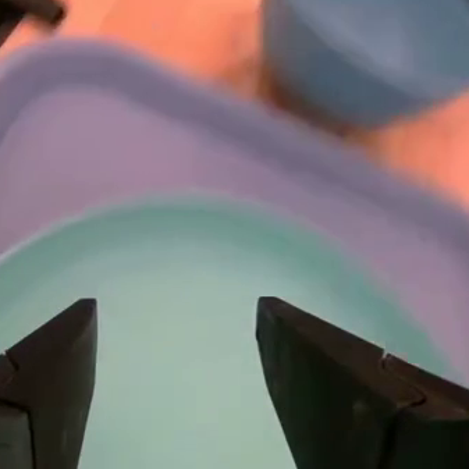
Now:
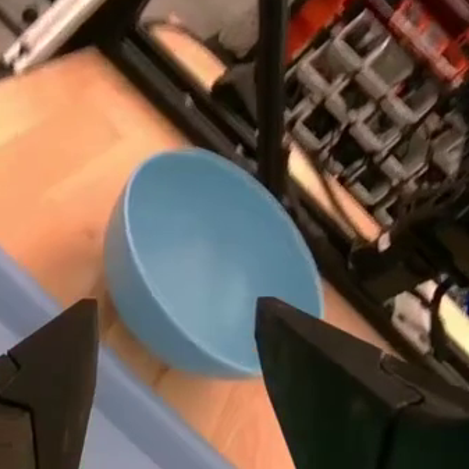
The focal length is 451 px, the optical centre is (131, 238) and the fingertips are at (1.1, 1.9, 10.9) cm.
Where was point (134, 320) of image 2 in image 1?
[309, 84]
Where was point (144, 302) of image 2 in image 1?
[323, 62]
